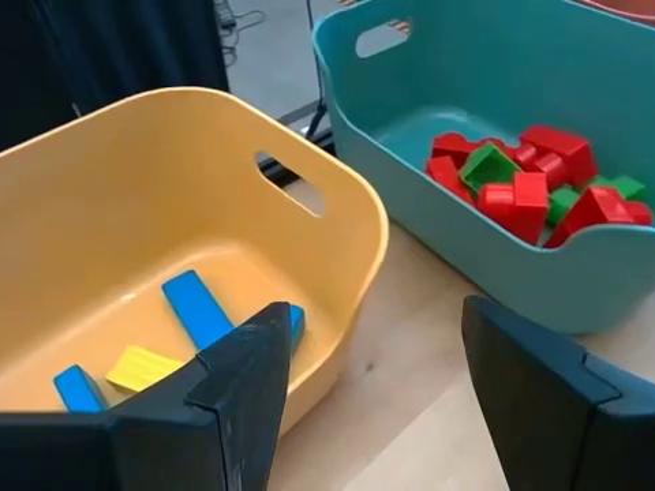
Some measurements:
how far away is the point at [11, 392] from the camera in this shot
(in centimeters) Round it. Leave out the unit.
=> 26
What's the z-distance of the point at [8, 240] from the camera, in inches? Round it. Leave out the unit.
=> 9
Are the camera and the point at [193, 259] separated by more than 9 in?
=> yes
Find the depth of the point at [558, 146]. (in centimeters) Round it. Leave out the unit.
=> 33
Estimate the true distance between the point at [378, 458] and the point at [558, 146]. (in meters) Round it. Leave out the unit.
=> 0.26
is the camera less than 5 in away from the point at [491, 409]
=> yes
